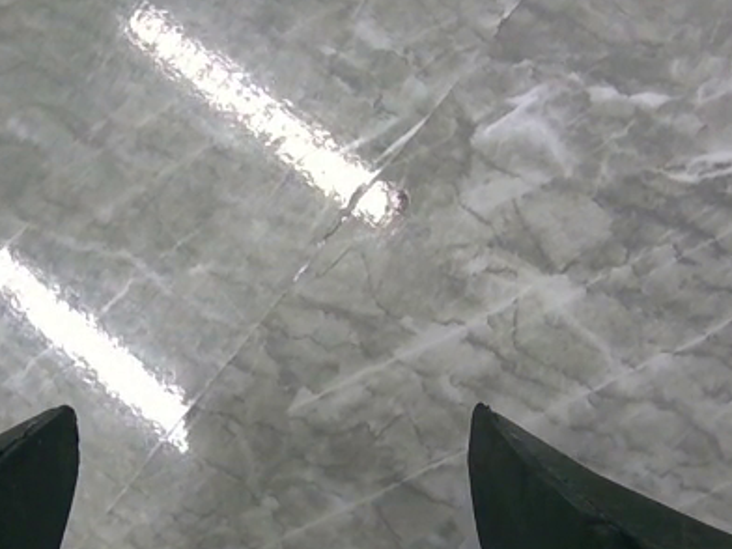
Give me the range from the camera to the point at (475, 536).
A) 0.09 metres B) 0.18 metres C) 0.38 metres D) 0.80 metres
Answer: B) 0.18 metres
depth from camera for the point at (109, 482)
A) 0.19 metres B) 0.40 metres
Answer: A) 0.19 metres
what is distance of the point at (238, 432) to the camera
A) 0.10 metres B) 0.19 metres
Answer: B) 0.19 metres
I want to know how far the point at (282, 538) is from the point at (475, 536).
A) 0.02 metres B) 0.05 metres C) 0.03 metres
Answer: B) 0.05 metres
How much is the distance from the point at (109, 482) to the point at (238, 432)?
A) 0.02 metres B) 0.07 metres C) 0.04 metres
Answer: C) 0.04 metres
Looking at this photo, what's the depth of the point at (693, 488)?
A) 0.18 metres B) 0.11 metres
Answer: A) 0.18 metres
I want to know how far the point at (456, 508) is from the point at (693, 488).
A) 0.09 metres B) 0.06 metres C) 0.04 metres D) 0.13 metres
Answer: B) 0.06 metres
